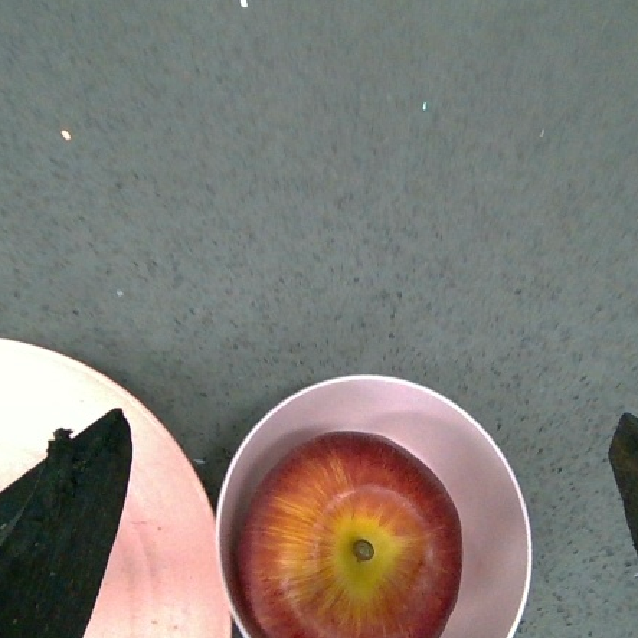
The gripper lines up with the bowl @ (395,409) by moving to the right.
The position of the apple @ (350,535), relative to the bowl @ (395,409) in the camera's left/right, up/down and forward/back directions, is 0.9 in left, 1.3 in down and 2.3 in back.
